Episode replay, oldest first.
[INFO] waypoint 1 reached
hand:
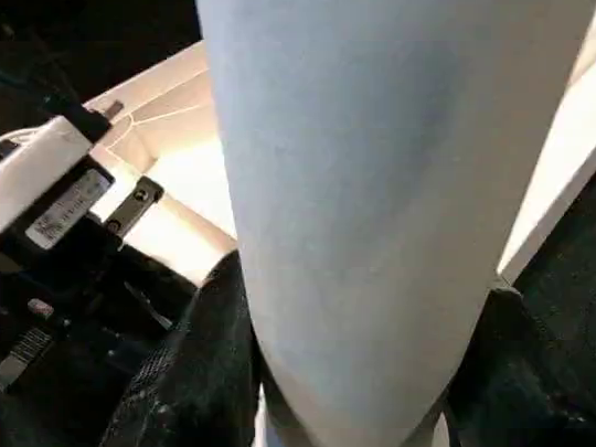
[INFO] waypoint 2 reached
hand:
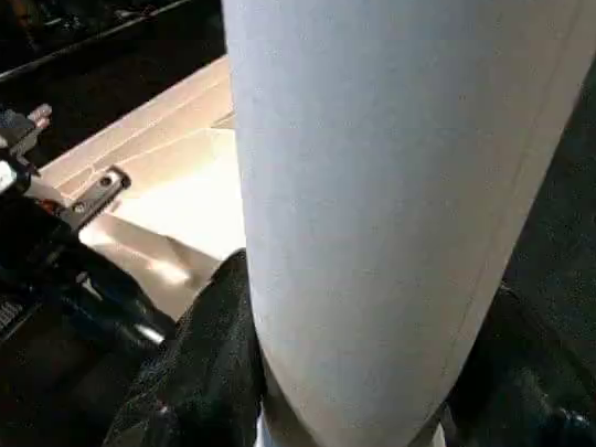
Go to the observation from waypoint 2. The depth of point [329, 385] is 6.6 centimetres.
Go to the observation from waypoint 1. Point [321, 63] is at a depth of 4.3 centimetres.
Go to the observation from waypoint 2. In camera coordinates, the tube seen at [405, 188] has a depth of 4.7 centimetres.
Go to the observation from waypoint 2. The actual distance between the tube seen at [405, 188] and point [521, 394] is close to 3.7 centimetres.
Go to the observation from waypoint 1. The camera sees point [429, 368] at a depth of 6.9 centimetres.
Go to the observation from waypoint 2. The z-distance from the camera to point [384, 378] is 6.4 centimetres.
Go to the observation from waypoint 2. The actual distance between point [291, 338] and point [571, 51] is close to 4.9 centimetres.
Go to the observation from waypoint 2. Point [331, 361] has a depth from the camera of 6.3 centimetres.
